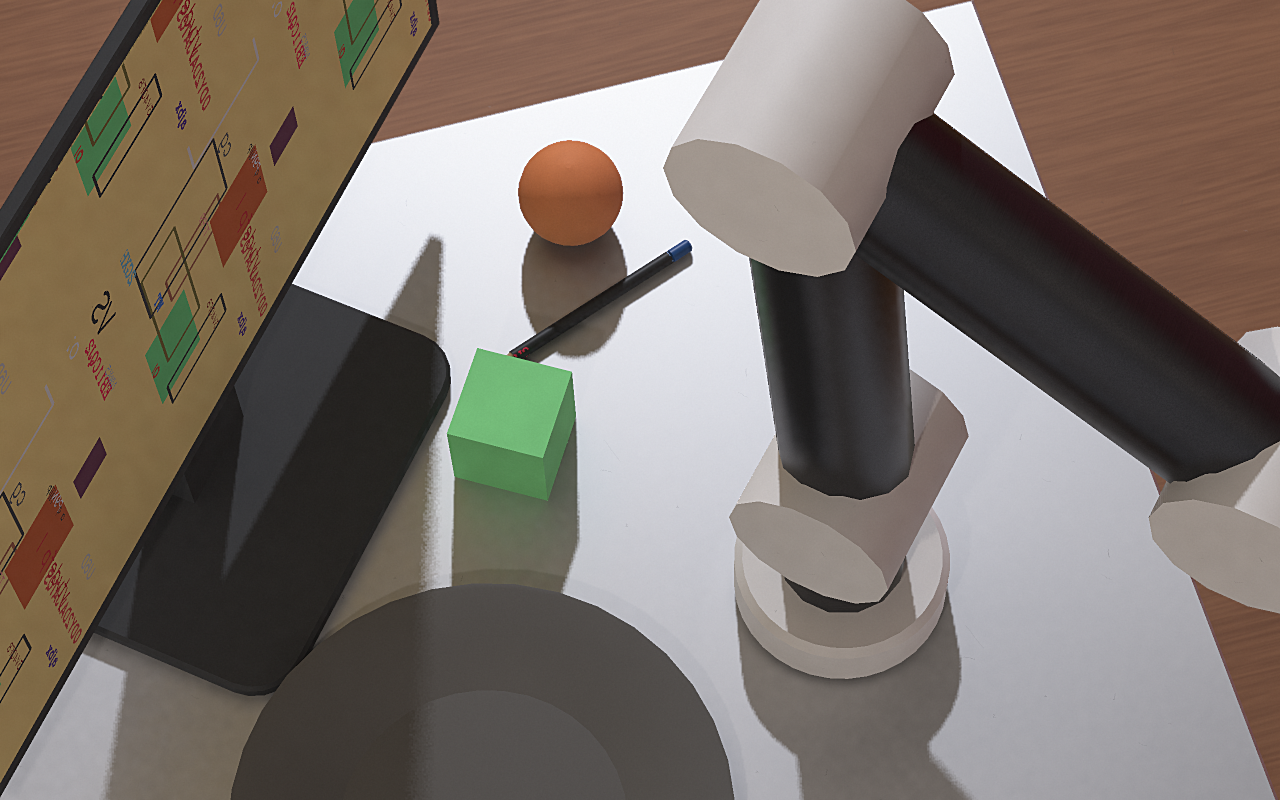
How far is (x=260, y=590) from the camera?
1.56m

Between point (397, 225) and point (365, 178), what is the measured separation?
0.117 feet

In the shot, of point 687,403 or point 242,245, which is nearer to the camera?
point 242,245

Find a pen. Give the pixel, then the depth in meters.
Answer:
[601, 300], 1.637 meters

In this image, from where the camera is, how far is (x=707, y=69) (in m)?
1.71

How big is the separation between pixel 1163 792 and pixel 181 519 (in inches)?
20.44

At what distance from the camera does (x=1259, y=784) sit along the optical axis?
4.965 ft

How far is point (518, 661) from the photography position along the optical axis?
1542mm

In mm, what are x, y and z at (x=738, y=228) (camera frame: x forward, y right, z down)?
(1200, 39, -67)

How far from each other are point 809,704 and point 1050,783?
12.6 centimetres

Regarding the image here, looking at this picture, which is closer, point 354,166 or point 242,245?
point 242,245

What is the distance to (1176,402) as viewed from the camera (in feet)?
4.04

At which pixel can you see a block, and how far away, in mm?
(512, 424), 1555 mm

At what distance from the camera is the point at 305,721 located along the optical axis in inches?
60.05

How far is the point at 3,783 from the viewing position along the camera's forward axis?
144.6 centimetres

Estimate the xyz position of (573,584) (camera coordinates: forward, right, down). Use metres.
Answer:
(1.570, -0.034, 0.095)

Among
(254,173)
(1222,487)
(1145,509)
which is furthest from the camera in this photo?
(1145,509)

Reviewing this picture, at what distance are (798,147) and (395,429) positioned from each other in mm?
506

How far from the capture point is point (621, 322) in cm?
163.9
